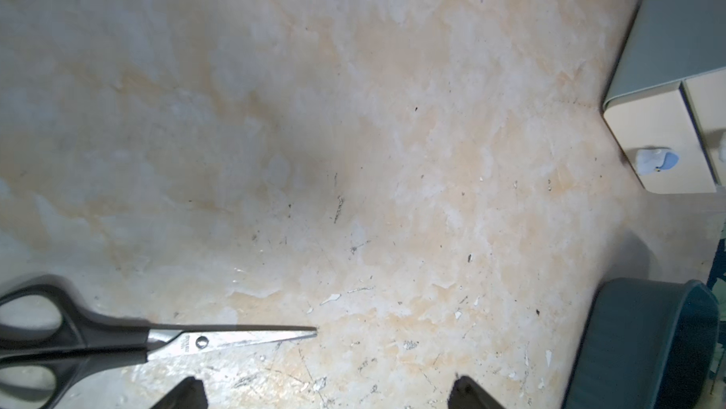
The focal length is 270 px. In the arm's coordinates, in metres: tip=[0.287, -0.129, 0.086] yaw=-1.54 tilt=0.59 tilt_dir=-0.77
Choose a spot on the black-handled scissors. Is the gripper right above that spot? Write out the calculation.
Black-handled scissors: pixel (88, 347)
Spot straight below the gripper: (283, 317)
Error right in the image ~ -0.090 m
Error up in the image ~ 0.003 m
Image right, in the arm's axes = (cos(yaw), sin(yaw)) = (cos(-1.54), sin(-1.54)) = (0.031, -1.000)
Image up, in the arm's axes = (-sin(yaw), cos(yaw)) = (1.000, 0.031)
Move = error right * image right + error up * image up = -0.090 * (0.031, -1.000) + 0.003 * (1.000, 0.031) = (0.000, 0.090) m
Target = tip + move = (0.287, -0.129) + (0.000, 0.090) = (0.287, -0.039) m
Length of the move = sqrt(0.000**2 + 0.090**2) = 0.090 m
Lined up (within 0.02 m)? 0.090 >= 0.02, so no
